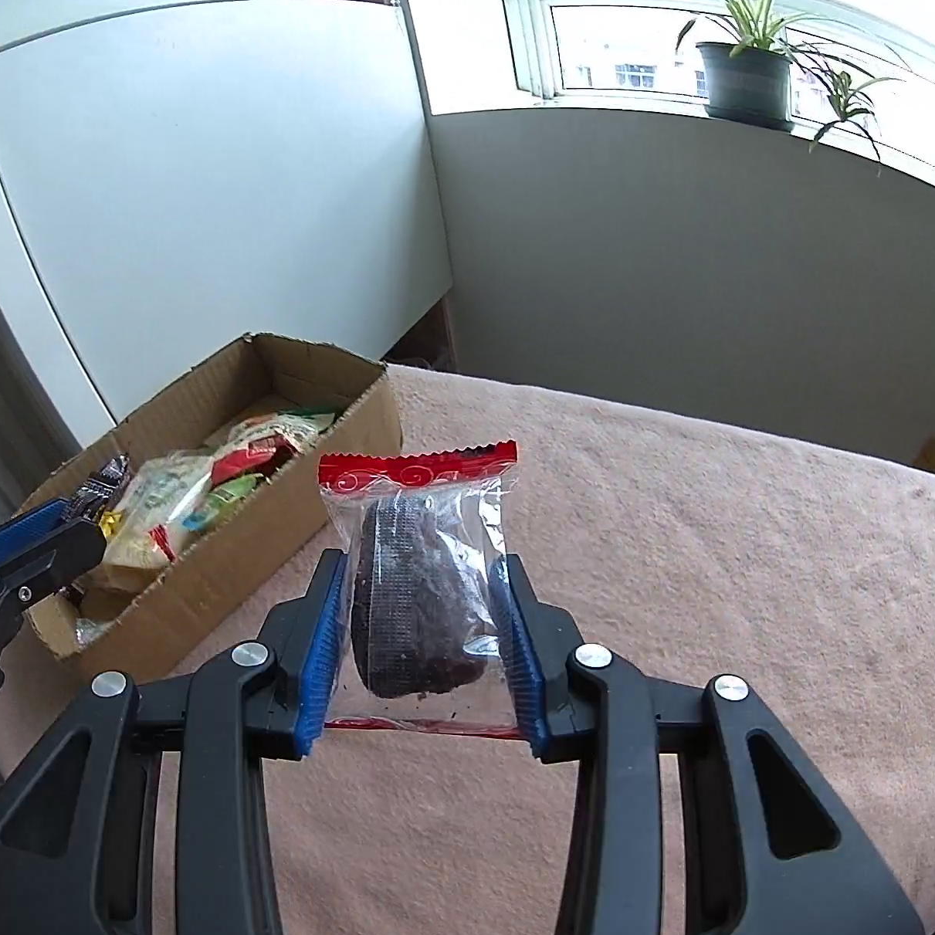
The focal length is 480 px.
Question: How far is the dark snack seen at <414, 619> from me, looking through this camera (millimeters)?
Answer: 90 millimeters

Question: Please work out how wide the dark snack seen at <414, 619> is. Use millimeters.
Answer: 26 millimeters

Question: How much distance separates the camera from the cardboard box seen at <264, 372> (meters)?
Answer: 0.401 meters

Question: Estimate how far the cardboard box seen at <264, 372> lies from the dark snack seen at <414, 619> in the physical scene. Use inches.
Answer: 13.8 inches

